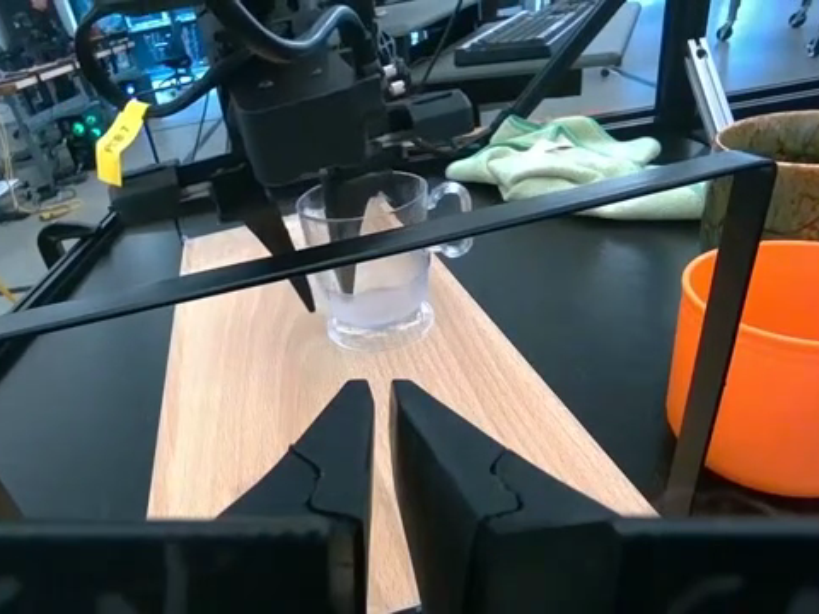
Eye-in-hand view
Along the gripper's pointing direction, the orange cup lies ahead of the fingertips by 3.8 inches.
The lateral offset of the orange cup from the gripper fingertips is 7.0 inches to the right.
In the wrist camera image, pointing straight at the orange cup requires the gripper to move down.
